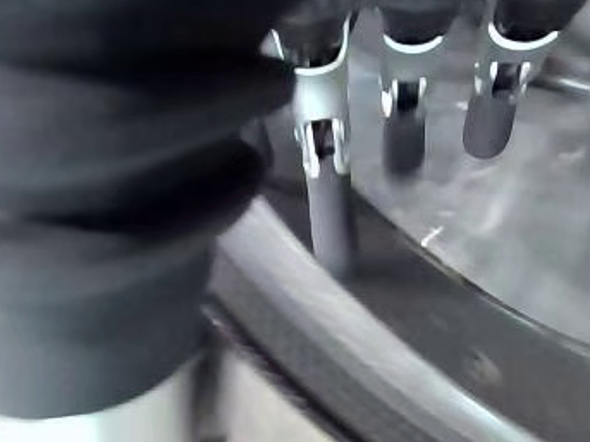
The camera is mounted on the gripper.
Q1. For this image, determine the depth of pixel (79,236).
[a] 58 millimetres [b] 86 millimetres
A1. b

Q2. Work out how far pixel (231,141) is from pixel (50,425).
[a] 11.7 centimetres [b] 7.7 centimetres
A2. a

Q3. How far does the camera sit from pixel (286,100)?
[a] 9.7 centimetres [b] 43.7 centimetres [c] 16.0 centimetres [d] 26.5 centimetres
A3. a

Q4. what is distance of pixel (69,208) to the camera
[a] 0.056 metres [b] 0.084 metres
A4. b

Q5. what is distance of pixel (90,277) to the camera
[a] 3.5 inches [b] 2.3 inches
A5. a

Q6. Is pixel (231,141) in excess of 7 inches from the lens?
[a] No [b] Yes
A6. a

